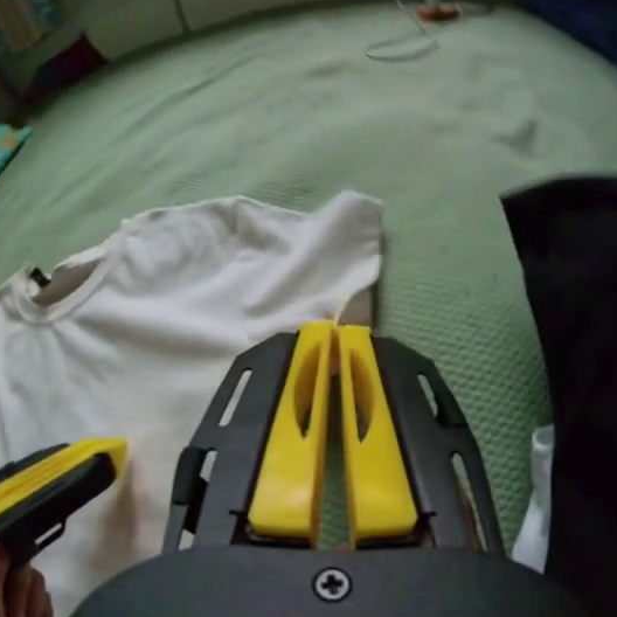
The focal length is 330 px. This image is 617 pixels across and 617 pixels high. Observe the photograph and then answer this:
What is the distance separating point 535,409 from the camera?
0.181 meters

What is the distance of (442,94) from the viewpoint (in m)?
0.405

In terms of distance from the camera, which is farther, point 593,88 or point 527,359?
point 593,88

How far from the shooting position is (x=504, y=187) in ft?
0.927

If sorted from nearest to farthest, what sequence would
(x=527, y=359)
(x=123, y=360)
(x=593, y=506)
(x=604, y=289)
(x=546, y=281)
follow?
(x=593, y=506)
(x=604, y=289)
(x=546, y=281)
(x=527, y=359)
(x=123, y=360)

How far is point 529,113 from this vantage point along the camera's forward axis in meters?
0.354

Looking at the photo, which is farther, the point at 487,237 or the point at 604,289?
the point at 487,237

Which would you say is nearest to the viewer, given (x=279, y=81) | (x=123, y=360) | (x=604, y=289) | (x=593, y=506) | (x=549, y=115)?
(x=593, y=506)

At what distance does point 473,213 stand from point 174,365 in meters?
0.294

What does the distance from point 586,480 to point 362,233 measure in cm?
23.2

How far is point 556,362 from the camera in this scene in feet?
0.425

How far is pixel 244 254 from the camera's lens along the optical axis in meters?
0.295

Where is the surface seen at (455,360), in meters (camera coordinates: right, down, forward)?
(0.102, 0.035, 0.210)

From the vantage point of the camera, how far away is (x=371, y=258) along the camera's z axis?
0.866ft

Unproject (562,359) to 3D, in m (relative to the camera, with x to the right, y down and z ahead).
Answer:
(0.122, 0.022, 0.126)

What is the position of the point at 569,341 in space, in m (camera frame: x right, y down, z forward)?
(0.125, 0.013, 0.125)

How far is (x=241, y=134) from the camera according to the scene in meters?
0.423

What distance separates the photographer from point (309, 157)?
356 millimetres

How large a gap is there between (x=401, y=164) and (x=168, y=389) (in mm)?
312

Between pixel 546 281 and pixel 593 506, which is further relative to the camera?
pixel 546 281

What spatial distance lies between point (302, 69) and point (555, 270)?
0.598 m

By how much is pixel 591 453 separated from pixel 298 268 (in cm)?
23.4

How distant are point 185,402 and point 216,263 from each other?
128mm
